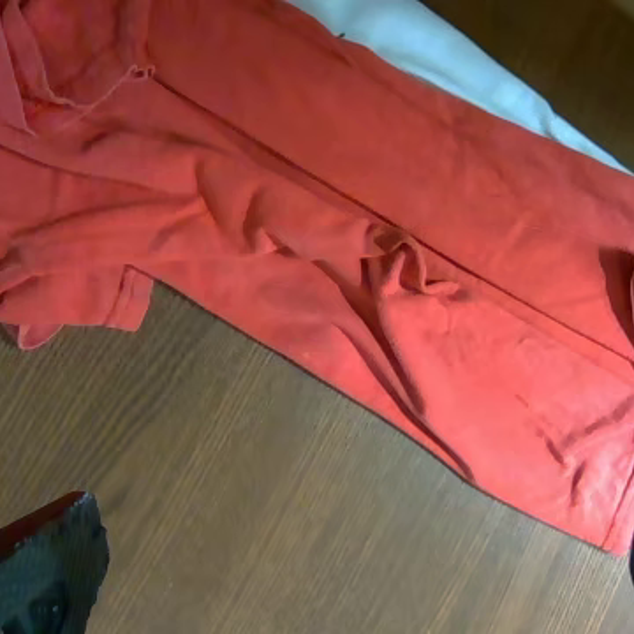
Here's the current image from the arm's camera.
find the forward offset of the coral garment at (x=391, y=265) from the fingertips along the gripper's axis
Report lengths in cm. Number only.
21.9

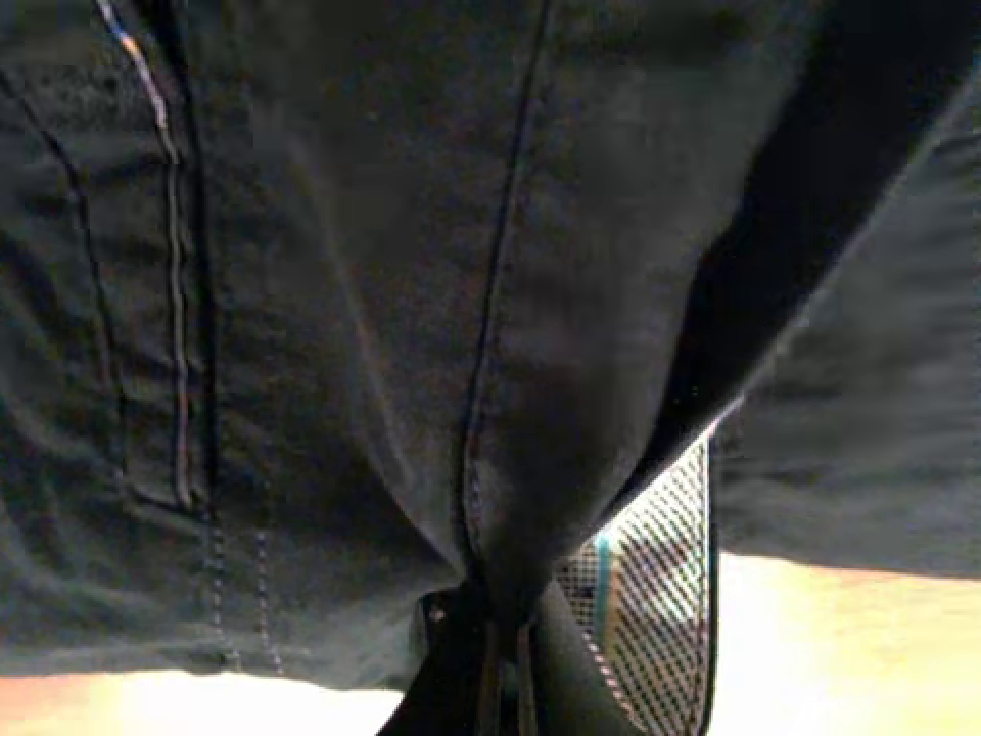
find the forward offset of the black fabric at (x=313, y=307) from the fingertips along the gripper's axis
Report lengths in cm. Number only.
6.2

